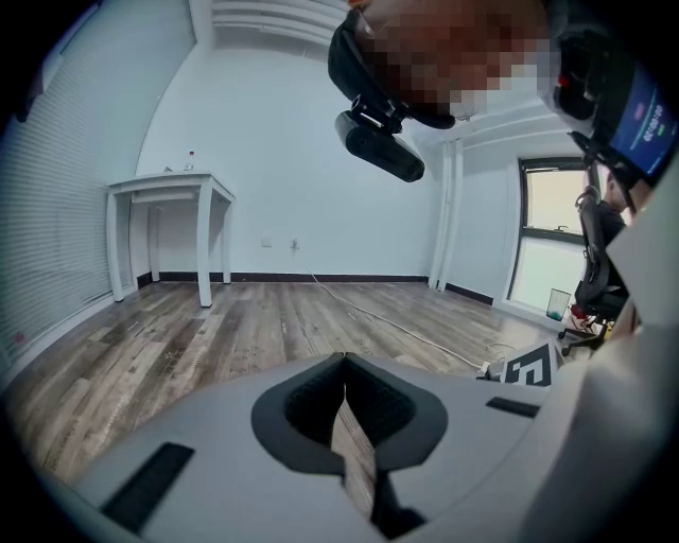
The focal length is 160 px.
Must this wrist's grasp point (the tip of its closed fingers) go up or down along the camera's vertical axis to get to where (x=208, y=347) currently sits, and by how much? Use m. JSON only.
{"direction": "down", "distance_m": 0.247}

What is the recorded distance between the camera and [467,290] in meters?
1.663

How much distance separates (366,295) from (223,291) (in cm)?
118.3

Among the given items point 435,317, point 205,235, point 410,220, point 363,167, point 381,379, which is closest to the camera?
point 381,379

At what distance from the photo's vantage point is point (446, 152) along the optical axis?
161.6 centimetres

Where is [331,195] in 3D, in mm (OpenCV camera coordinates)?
(-100, -745, 1496)

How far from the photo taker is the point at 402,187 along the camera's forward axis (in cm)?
179.4

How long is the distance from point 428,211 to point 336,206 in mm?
1394

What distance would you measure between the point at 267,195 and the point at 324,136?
32.68 inches

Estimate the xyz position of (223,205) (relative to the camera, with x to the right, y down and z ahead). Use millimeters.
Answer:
(-1008, -559, 1124)

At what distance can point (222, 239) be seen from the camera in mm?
1189

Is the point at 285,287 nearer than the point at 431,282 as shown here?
Yes

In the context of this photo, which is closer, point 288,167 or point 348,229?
point 288,167

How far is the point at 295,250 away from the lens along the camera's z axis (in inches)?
58.57

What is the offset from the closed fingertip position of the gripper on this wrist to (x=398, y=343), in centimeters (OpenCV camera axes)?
(26.2, 29.2, 58.9)

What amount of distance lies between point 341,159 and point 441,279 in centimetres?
184.2

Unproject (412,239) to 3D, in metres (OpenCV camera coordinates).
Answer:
(0.949, -0.425, 2.029)

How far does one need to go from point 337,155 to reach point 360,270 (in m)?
1.269

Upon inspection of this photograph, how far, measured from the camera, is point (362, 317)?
94.9 centimetres

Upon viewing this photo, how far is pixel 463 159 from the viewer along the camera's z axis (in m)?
1.501

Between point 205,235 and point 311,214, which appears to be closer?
point 205,235

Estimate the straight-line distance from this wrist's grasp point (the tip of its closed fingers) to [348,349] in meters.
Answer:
0.586

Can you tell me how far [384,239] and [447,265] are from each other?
2.883ft

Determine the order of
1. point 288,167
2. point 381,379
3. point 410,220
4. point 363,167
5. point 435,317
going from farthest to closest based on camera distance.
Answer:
1. point 410,220
2. point 363,167
3. point 288,167
4. point 435,317
5. point 381,379

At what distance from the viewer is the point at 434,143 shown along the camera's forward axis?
167.8cm

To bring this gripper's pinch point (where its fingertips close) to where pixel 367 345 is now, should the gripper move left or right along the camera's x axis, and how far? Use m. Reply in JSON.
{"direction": "right", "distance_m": 0.107}

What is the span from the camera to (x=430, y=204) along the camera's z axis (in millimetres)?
2041
